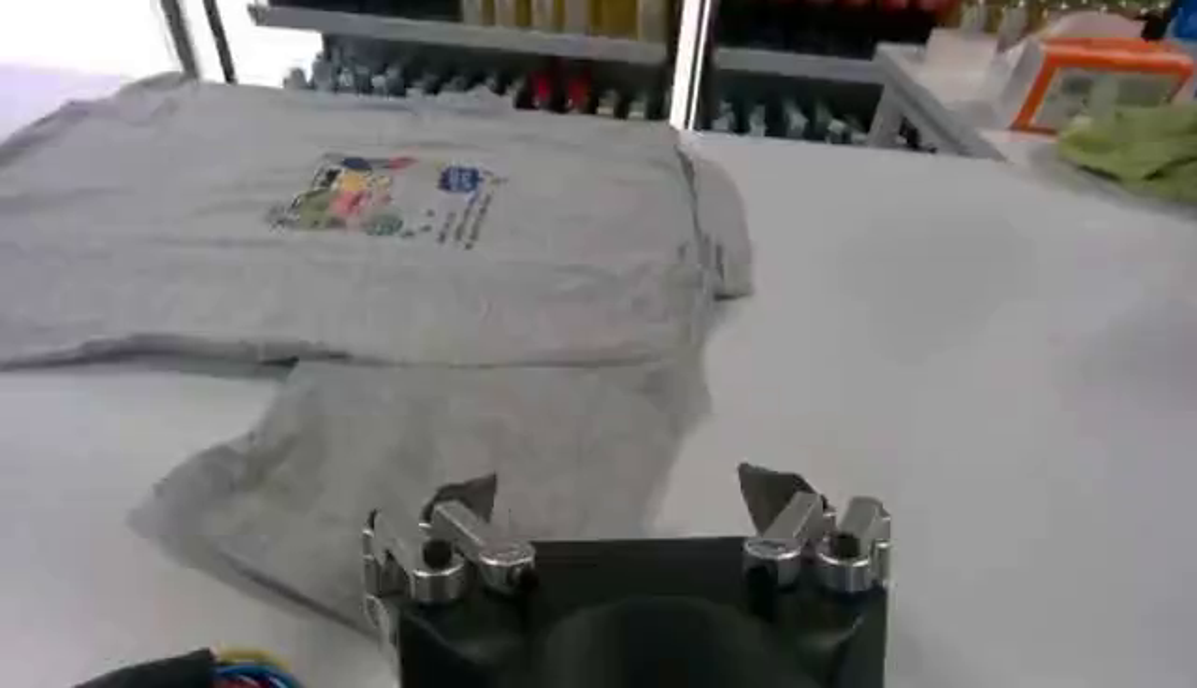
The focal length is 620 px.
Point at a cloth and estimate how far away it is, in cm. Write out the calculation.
Location: (1136, 146)
Endpoints: (1127, 107), (1127, 186)
Apparent size = 186 - 107 = 79 px
Physical size: about 7.7 cm
Depth = focal length * physical size / apparent size = 620 * 7.7 / 79 = 60.4 cm
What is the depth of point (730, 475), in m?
0.280
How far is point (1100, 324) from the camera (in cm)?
40.1
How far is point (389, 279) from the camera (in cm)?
38.1
